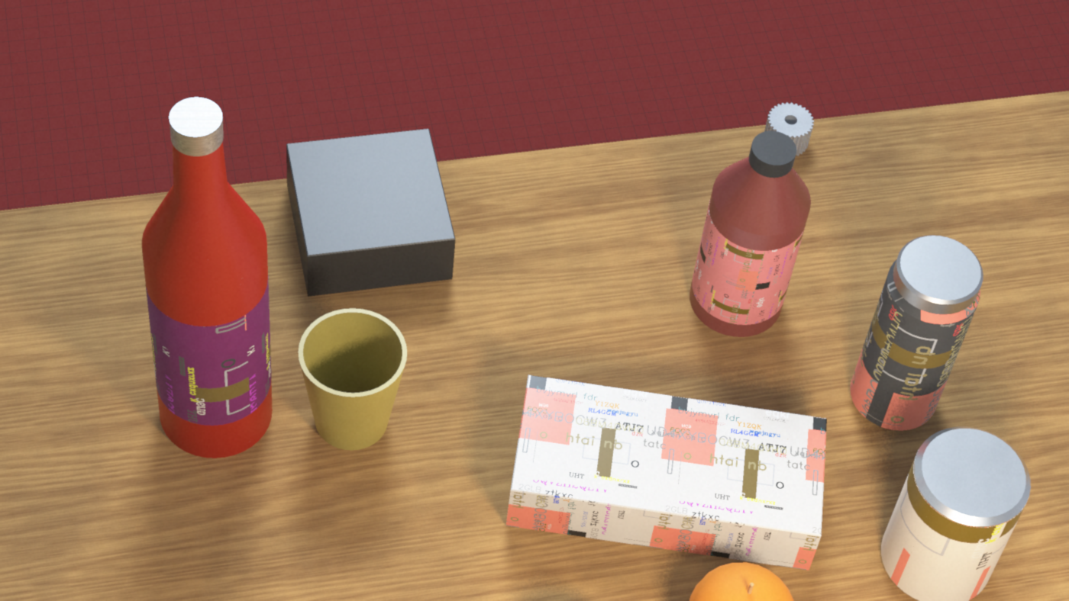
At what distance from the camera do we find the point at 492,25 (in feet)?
9.458

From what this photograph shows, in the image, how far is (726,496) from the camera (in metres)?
1.419

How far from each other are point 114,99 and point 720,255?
4.718 feet

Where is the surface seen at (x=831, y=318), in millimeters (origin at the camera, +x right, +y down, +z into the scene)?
(214, 13, 1571)

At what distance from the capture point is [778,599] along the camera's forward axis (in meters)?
1.360

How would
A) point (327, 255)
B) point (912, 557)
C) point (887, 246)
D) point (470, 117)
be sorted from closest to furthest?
point (912, 557) → point (327, 255) → point (887, 246) → point (470, 117)

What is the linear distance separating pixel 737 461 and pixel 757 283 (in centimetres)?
13.8

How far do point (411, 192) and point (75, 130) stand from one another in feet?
4.177

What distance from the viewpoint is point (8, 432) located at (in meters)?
1.459

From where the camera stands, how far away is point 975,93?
2.878 meters

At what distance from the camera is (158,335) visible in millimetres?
1371

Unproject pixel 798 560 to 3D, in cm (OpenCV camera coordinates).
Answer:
(17.4, 17.2, 143.5)

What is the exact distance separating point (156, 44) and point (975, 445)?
5.516 ft

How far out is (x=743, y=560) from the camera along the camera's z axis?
4.734 feet

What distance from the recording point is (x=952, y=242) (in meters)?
1.426

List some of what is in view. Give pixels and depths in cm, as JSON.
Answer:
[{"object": "cup", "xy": [352, 367], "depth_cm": 148.0}, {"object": "bottle", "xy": [750, 239], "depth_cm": 146.7}]

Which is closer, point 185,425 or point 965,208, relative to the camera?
point 185,425

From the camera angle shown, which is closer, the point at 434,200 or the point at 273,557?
the point at 273,557
